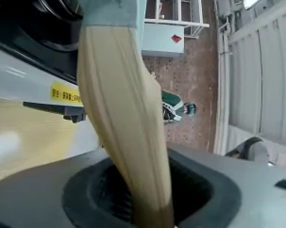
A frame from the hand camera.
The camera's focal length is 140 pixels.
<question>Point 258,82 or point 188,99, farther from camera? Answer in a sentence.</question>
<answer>I'd go with point 188,99.</answer>
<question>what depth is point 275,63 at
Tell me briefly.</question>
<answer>Looks like 1.59 meters.</answer>
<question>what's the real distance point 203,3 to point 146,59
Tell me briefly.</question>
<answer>Close to 1.91 meters.</answer>
